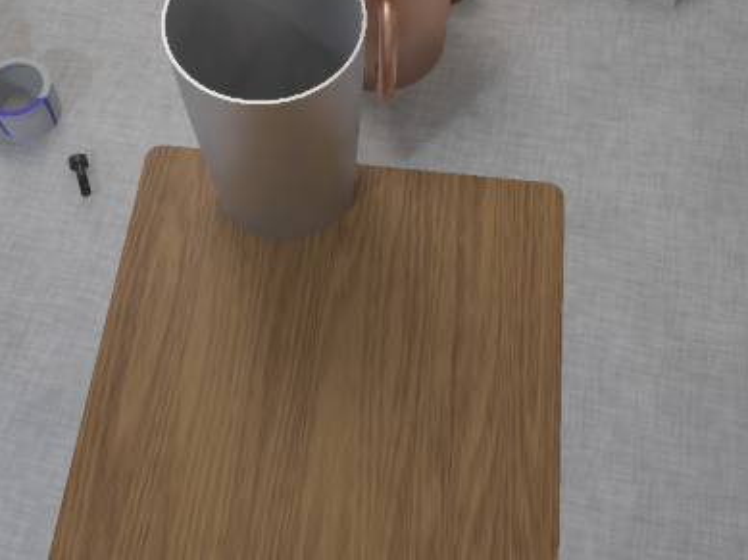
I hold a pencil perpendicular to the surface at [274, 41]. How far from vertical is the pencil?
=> 88 degrees
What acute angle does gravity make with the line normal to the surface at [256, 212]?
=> 87 degrees
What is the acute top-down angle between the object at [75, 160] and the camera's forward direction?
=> 22 degrees
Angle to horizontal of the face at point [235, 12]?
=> 88 degrees
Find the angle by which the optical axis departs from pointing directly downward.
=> 22 degrees
